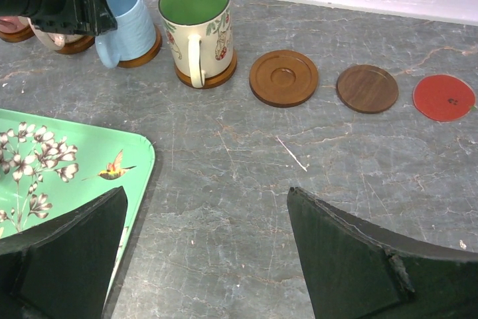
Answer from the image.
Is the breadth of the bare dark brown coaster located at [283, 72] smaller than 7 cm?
no
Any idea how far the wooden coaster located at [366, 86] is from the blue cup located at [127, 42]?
39 cm
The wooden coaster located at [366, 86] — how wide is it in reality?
9 cm
